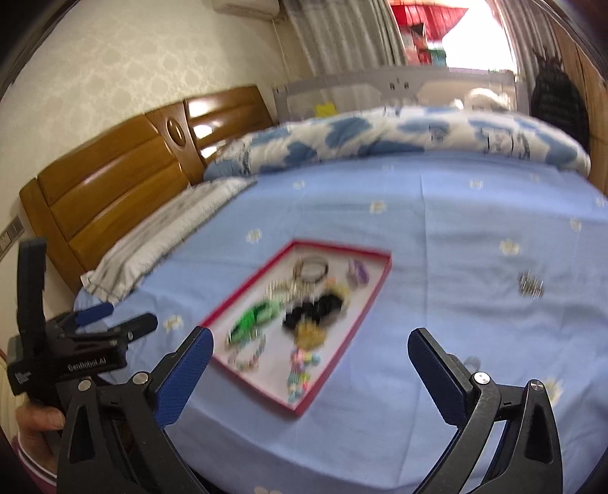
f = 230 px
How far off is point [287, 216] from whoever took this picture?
It's about 62.3 centimetres away.
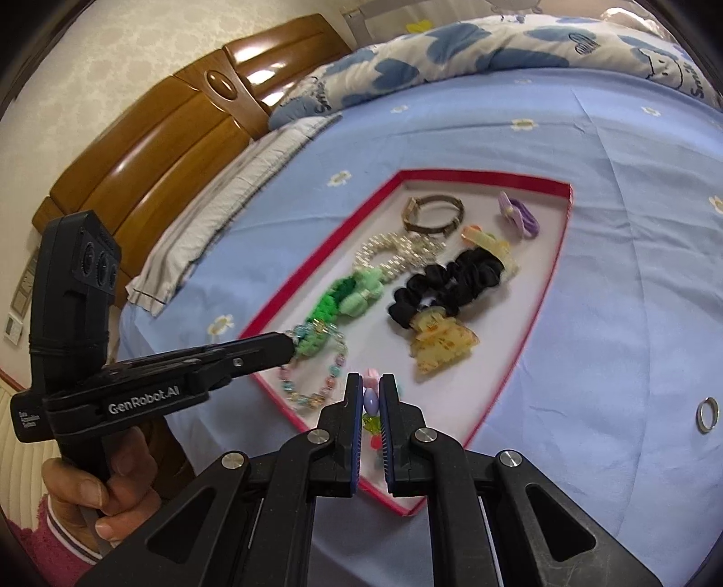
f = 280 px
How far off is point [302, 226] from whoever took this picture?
It's about 38.0 centimetres away.
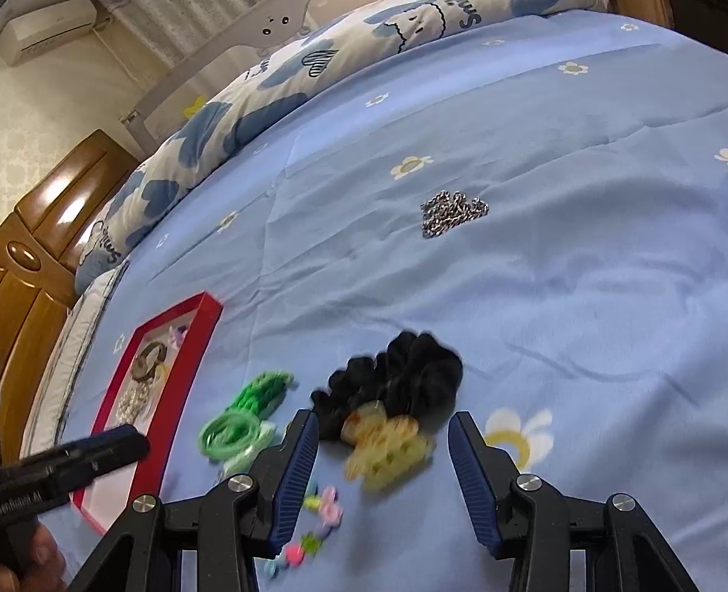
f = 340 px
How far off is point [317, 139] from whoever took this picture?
It's about 54.3 centimetres away.
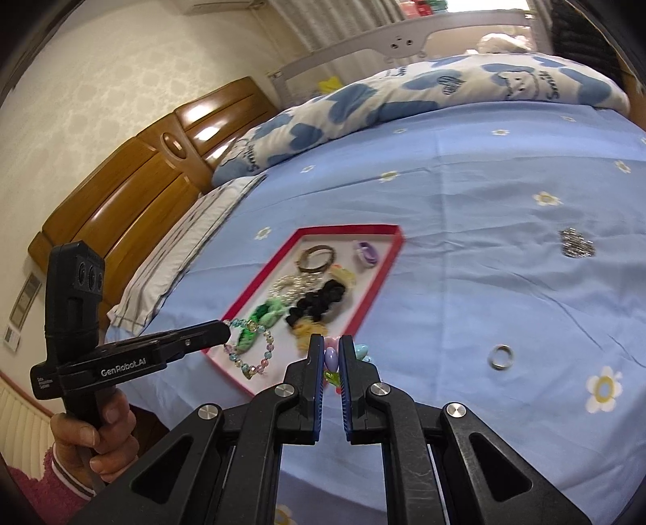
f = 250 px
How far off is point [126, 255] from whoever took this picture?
It's about 80.0 centimetres away.
